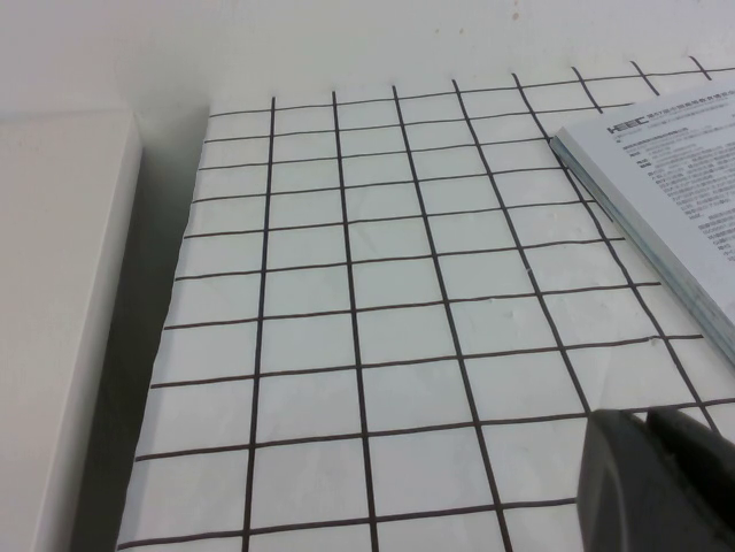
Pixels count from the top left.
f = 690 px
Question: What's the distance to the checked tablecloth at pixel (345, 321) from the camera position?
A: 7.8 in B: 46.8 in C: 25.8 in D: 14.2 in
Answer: D: 14.2 in

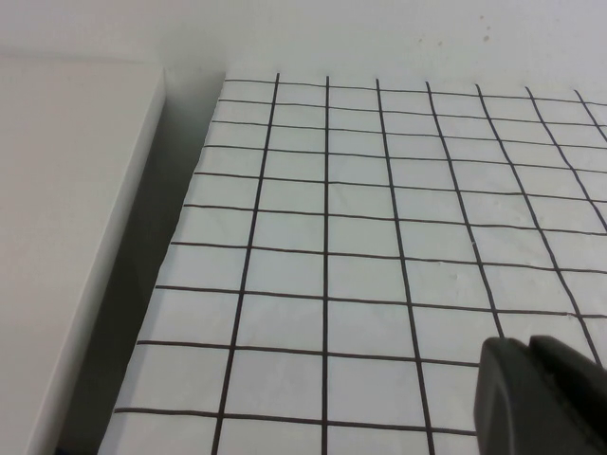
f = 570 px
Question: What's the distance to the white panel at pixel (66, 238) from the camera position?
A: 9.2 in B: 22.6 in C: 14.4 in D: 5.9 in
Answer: C: 14.4 in

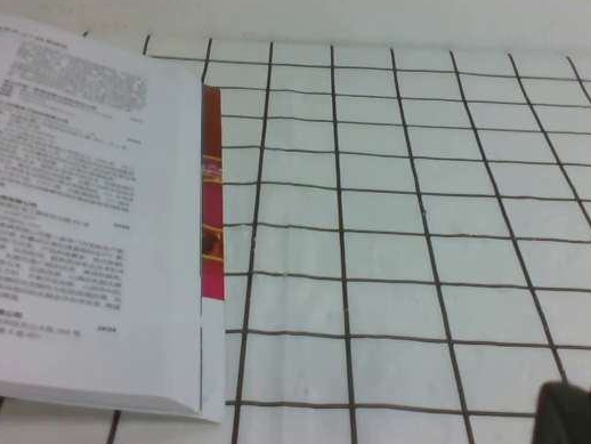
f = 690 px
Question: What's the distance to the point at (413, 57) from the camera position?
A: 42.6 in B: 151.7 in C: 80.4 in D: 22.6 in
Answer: D: 22.6 in

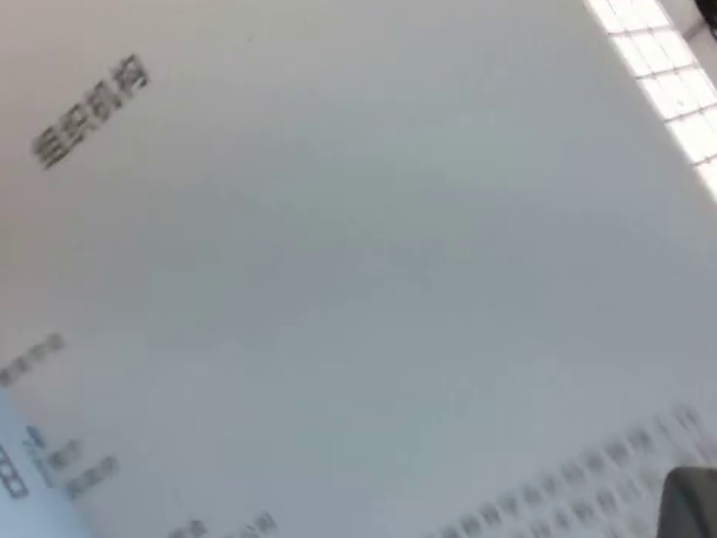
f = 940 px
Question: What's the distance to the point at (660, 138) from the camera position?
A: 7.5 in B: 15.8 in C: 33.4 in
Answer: A: 7.5 in

